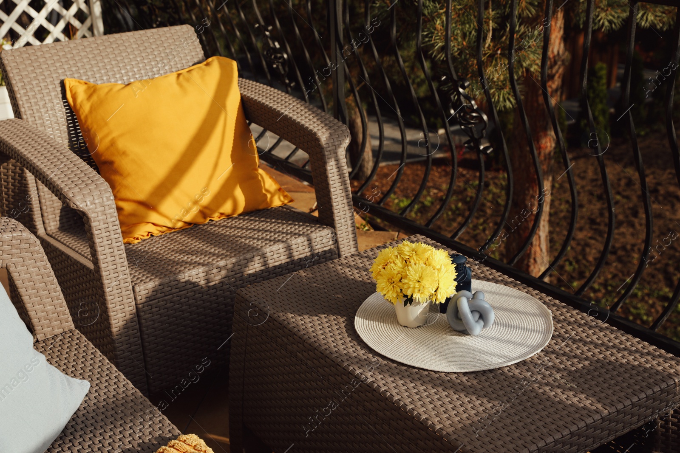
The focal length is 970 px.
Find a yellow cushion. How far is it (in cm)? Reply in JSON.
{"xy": [174, 148], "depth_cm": 232.9}
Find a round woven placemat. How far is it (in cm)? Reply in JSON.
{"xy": [454, 345], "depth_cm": 178.0}
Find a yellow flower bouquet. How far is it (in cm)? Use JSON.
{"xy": [414, 274], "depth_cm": 177.9}
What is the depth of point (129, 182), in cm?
229.3
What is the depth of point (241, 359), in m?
1.999
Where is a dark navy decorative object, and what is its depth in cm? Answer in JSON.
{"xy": [459, 278], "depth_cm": 188.0}
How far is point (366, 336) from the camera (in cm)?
180.9
